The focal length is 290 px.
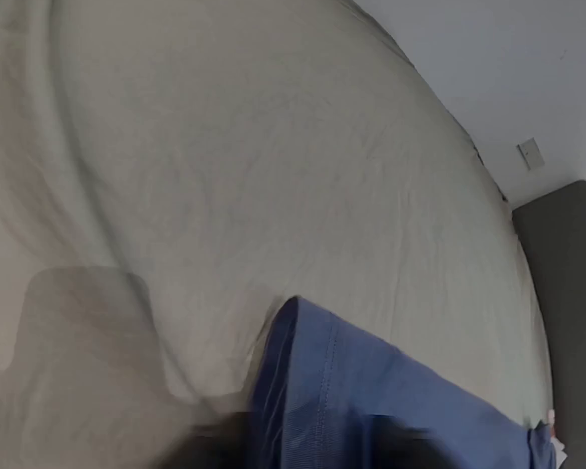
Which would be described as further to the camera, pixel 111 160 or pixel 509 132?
pixel 509 132

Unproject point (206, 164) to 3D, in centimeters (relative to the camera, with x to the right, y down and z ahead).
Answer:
(-4.7, -3.9, 15.1)

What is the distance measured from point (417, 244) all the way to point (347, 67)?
0.296 meters

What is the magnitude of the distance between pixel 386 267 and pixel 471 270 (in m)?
0.241

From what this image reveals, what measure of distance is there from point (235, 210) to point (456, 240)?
0.339 m

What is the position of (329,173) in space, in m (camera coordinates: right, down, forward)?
(0.028, -0.048, 0.221)

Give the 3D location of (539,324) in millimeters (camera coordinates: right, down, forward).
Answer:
(872, 275, 721)

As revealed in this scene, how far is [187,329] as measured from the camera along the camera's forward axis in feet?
0.347

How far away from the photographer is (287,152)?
19.9 cm

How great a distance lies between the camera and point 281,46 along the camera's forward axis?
0.930ft

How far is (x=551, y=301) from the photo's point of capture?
79.8 cm

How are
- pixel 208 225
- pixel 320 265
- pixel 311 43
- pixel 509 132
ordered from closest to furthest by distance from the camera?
pixel 208 225, pixel 320 265, pixel 311 43, pixel 509 132

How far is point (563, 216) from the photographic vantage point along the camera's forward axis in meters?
0.952

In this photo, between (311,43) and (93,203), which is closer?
(93,203)

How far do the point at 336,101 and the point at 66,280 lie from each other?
0.298 metres

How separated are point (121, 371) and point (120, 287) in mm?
32

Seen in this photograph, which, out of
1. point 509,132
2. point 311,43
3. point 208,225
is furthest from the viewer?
point 509,132

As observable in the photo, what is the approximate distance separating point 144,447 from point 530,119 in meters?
1.577

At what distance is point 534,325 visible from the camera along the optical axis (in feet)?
2.140

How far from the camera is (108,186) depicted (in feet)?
0.366

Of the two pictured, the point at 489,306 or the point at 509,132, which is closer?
the point at 489,306

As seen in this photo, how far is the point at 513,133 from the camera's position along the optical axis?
3.435ft

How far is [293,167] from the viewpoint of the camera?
7.70 inches
